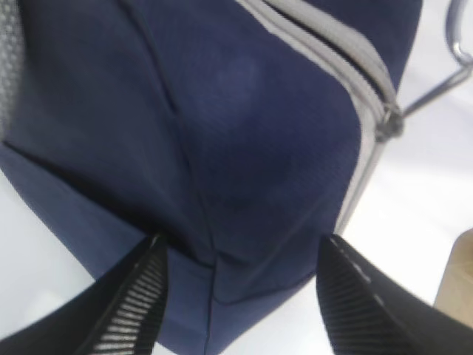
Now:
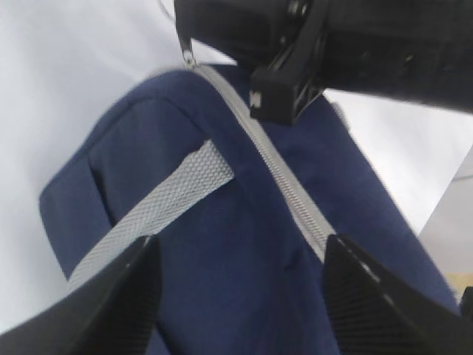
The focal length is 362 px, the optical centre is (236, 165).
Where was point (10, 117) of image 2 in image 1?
out of view
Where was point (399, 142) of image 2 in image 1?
[439, 59]
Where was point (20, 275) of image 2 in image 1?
[3, 274]
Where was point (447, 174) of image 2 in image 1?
out of view
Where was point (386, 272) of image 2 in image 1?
on the gripper
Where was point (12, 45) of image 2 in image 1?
out of view
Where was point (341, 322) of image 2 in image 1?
on the gripper
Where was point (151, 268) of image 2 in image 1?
on the gripper
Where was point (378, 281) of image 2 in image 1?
on the gripper
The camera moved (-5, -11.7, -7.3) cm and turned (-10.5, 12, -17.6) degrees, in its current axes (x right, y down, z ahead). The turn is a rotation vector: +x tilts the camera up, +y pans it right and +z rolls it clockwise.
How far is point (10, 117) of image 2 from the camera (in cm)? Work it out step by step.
In image 1: out of view, so can't triangulate
Depth by eye ≈ 32.1 cm
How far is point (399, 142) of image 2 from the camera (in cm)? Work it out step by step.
In image 1: (439, 59)
Lens distortion: small
With the camera's turn undone = (439, 59) rotated by (10.5, -12, 17.6) degrees = (388, 52)
Parallax in y = 52 − 142 = -90 px
Pixels from centre = 52 − 165 = -113 px
Depth = (focal length × move down − pixels from centre × move ahead) ÷ parallax = (362 × (-11.7) − (-113) × (-7.3)) ÷ (-90) = (-4235.4 − 824.9) ÷ (-90) = -5060.3 ÷ (-90) = 56.2 cm
